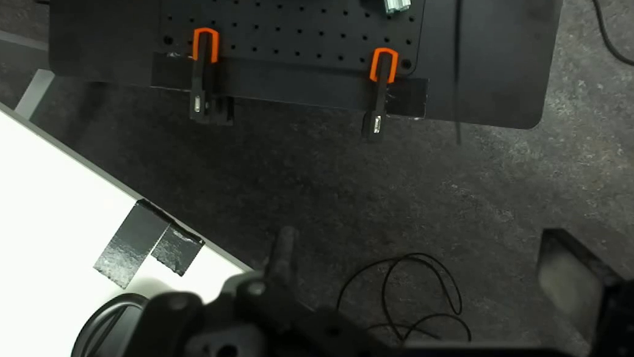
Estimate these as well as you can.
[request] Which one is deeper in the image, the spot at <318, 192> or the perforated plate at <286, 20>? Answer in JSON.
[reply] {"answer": "spot at <318, 192>"}
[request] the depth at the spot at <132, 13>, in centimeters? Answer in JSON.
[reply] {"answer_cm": 54.0}
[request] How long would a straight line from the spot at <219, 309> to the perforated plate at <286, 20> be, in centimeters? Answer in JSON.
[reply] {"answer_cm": 46.3}
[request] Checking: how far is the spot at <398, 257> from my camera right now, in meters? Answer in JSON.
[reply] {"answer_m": 1.346}
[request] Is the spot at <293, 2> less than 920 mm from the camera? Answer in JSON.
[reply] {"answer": true}
